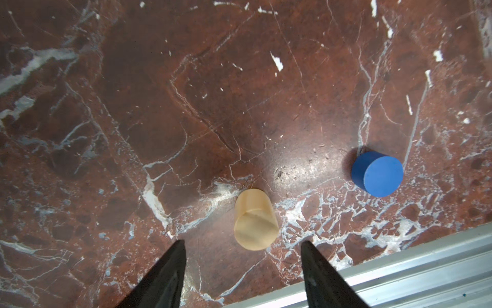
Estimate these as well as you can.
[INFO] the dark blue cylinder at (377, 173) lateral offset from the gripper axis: 9.9 centimetres right
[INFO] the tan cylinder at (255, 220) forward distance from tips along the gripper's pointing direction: 2.3 centimetres
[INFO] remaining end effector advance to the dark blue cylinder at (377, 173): 4.5 centimetres
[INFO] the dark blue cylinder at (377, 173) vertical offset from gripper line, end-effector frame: 1.8 centimetres up
